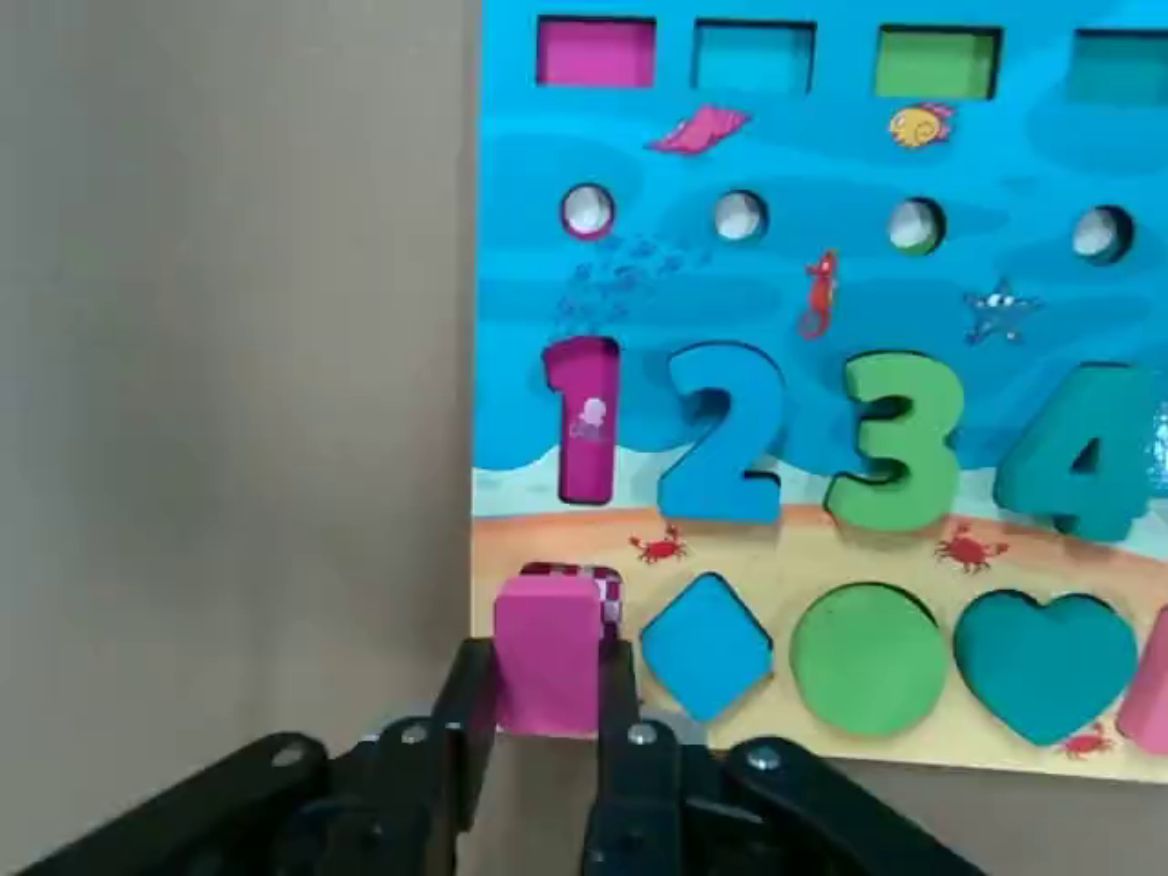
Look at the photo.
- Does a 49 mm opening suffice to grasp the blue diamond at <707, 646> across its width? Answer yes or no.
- yes
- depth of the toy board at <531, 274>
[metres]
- about 0.157 m
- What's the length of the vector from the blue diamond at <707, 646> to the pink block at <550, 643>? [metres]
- about 0.040 m
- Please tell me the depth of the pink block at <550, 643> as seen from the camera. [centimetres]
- about 14.8 cm
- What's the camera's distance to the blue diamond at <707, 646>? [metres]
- about 0.166 m
